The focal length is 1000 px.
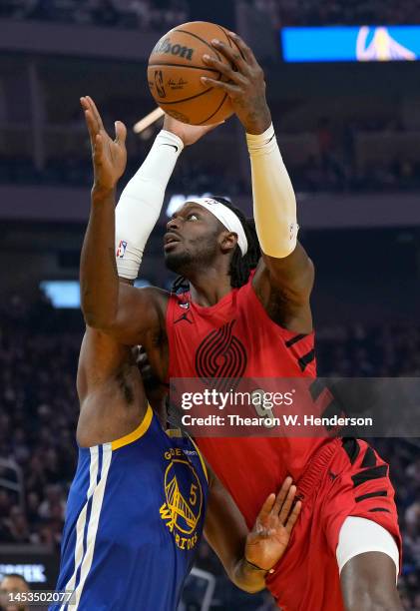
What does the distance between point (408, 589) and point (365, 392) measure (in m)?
2.69

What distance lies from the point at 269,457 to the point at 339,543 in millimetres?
496

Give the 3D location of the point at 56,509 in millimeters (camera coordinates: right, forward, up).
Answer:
(-2059, 13398, -2734)

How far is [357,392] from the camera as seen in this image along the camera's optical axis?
12938 millimetres

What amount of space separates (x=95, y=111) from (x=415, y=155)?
2125cm

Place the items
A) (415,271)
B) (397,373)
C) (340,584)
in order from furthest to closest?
(415,271), (397,373), (340,584)

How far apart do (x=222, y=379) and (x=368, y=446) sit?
2.34 ft

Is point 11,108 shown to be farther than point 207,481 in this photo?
Yes

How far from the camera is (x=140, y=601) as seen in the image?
3869mm

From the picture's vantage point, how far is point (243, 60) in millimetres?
3783

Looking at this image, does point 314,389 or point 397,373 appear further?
point 397,373

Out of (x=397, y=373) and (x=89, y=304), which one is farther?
(x=397, y=373)

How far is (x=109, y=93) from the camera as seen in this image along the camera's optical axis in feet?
78.3

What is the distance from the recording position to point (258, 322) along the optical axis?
4.19 metres

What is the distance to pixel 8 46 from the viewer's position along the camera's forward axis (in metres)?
21.5

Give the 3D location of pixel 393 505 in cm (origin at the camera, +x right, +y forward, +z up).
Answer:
(75, 407, -82)

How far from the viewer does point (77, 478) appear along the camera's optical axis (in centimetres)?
406

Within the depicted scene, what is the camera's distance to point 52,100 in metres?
23.9

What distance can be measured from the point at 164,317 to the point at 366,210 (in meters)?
18.2

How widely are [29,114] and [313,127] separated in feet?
22.8

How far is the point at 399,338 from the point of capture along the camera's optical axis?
2166cm

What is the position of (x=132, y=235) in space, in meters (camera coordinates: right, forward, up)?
(-0.33, 4.29, 0.30)

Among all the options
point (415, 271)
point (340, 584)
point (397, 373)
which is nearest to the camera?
point (340, 584)
